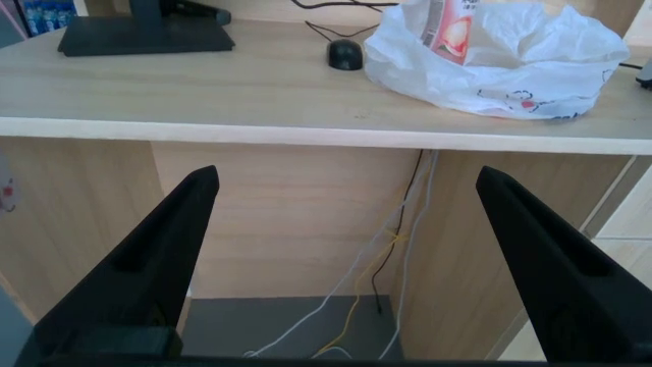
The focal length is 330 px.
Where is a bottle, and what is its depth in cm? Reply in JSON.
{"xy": [446, 31], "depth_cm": 42.3}
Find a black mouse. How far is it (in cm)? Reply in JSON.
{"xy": [344, 50], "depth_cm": 48.7}
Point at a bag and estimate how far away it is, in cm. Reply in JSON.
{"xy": [557, 46], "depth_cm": 45.2}
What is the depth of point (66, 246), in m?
0.581
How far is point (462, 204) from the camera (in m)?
0.767
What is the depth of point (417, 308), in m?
1.017
